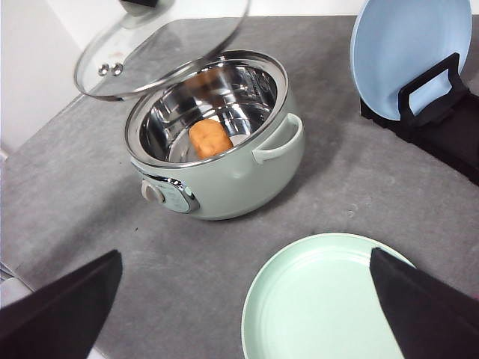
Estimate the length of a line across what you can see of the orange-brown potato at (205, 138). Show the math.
Real span ≈ 4.9 cm
Edge pixels: (193, 145), (224, 130)
Apparent span = √((224 - 193)² + (145 - 130)²) = 34 px
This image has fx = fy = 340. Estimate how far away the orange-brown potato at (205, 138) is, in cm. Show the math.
Depth = focal length · real span / apparent span = 340 · 4.9 / 34 = 49.0 cm
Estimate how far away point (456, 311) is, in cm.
7.4
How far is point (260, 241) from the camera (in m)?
0.456
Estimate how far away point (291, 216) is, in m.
0.467
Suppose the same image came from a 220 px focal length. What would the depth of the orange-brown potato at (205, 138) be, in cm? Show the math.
Depth = focal length · real span / apparent span = 220 · 4.9 / 34 = 31.7 cm
